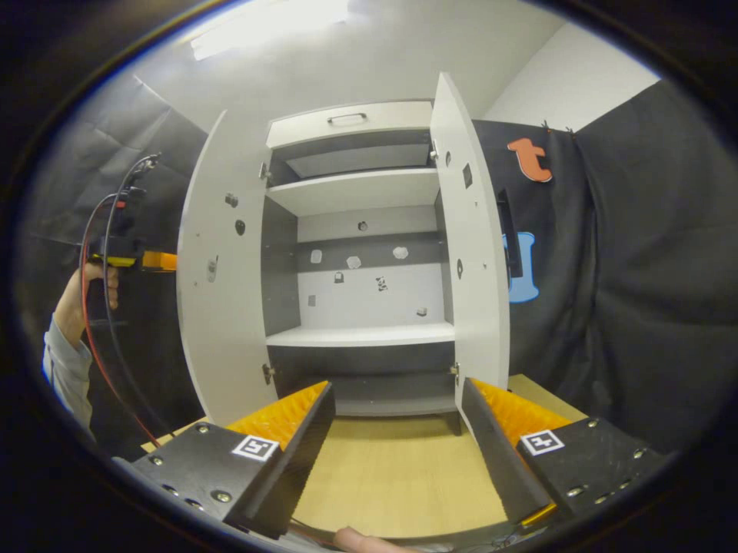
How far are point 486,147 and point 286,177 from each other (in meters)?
0.345

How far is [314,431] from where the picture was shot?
0.094 meters

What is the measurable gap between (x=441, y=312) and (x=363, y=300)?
0.347 feet

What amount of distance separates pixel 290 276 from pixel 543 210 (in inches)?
16.32

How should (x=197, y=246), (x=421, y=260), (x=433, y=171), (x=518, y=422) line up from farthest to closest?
1. (x=421, y=260)
2. (x=433, y=171)
3. (x=197, y=246)
4. (x=518, y=422)

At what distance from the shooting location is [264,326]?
243 mm

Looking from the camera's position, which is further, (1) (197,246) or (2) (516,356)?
(2) (516,356)

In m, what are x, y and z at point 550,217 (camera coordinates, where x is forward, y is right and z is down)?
(0.318, 0.301, -0.116)

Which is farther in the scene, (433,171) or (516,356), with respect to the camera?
(516,356)

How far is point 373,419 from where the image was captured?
0.263 metres

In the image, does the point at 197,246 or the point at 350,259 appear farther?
the point at 350,259

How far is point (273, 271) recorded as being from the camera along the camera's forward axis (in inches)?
10.90

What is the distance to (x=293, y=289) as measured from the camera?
0.329 m

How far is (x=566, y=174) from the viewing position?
11.86 inches

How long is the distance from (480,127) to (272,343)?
0.526 meters

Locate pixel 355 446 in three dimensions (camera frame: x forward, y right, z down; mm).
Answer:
(205, -21, 207)

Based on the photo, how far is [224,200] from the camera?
0.176m

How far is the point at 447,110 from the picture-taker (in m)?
0.142

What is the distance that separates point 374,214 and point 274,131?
18.9 centimetres

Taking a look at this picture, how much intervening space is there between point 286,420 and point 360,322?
0.782 feet

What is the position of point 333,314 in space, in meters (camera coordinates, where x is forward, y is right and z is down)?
(0.335, -0.050, 0.060)

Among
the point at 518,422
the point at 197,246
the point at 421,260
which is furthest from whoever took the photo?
the point at 421,260

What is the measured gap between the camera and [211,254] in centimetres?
16.6
